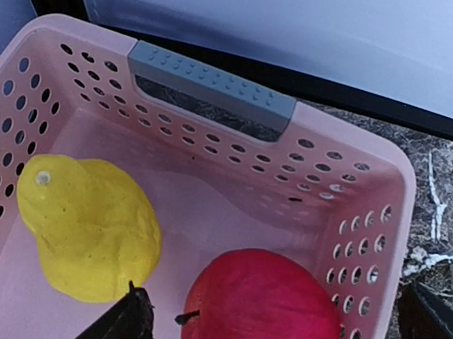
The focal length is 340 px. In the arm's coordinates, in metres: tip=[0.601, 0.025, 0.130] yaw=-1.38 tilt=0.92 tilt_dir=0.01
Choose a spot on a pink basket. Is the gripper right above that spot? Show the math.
Pink basket: at (321, 195)
Where the gripper would land: (256, 302)
Offset right in the picture ≈ 0.047 m
Offset up in the picture ≈ 0.061 m
Picture right, in the arm's axes = (cos(yaw), sin(yaw)) = (cos(-1.38), sin(-1.38)) = (0.190, -0.982)
Picture up, in the arm's axes = (-sin(yaw), cos(yaw)) = (0.982, 0.190)
Move = offset right * picture right + offset up * picture up = 0.047 * (0.190, -0.982) + 0.061 * (0.982, 0.190) = (0.069, -0.035) m
Goal = tip + move = (0.601, 0.025) + (0.069, -0.035) = (0.670, -0.010) m
Distance to move = sqrt(0.069^2 + (-0.035)^2) = 0.077 m
Lined up (within 0.02 m)? 0.077 >= 0.02, so no
